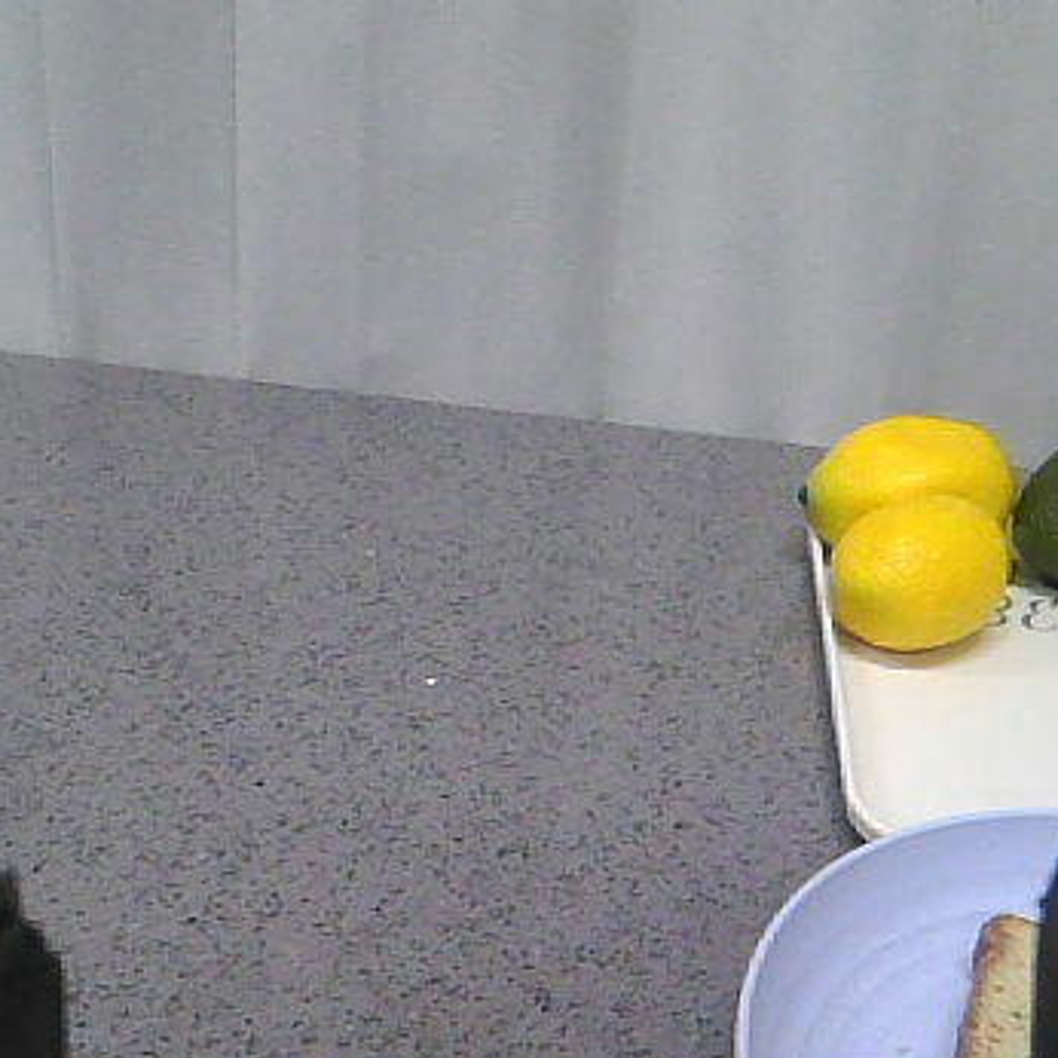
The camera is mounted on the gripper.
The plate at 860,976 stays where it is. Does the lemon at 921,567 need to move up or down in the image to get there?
down
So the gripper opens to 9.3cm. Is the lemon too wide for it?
nope
